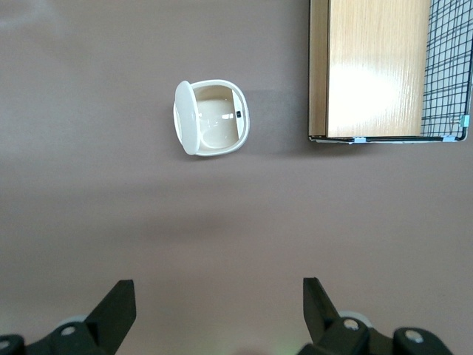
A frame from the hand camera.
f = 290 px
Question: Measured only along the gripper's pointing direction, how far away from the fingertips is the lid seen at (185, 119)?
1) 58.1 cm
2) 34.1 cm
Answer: 2

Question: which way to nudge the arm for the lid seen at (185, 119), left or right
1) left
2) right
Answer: 1

